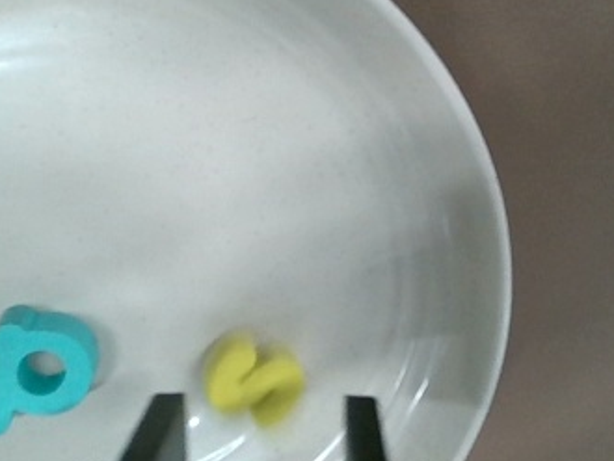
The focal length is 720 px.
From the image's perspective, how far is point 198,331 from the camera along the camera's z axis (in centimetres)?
17.8

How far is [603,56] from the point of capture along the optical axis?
0.170 m

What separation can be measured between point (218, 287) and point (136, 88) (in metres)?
0.051

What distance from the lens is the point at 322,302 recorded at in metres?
0.178

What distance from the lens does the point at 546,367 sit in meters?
0.203

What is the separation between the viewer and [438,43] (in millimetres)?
164

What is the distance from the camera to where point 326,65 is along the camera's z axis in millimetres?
151

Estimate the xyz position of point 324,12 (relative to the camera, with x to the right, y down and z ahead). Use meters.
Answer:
(0.004, -0.044, 0.142)

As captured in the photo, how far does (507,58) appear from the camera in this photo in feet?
0.550

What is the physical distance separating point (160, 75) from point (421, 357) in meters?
0.092

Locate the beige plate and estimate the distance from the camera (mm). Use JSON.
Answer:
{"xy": [88, 62], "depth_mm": 150}

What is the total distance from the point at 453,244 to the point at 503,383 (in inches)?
2.28

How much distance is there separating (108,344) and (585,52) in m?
0.135

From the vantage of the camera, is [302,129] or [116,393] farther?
[116,393]

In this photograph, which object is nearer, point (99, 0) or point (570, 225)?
point (99, 0)

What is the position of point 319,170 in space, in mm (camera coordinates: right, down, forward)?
(3, -14, 164)

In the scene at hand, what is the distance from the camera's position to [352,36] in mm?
144
